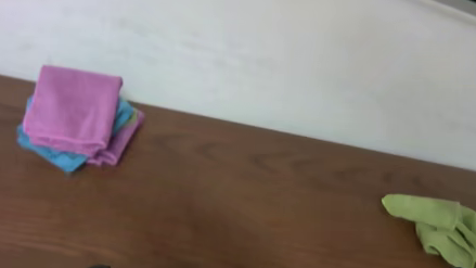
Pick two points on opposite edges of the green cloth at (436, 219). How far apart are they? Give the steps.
Real size ≈ 11.3 cm
Opposite edges: (423, 247), (446, 201)
Size in the image = √((446 − 423)² + (247 − 201)²) = 51 px
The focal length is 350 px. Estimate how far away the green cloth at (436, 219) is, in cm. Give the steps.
Distance = focal length × real size ÷ size in the image = 350 × 11.3 ÷ 51 = 77.5 cm
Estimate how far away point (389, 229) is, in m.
0.739
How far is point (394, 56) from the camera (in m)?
0.732
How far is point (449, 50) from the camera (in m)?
0.726
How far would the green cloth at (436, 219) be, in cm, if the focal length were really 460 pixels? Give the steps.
Distance = focal length × real size ÷ size in the image = 460 × 11.3 ÷ 51 = 101.9 cm
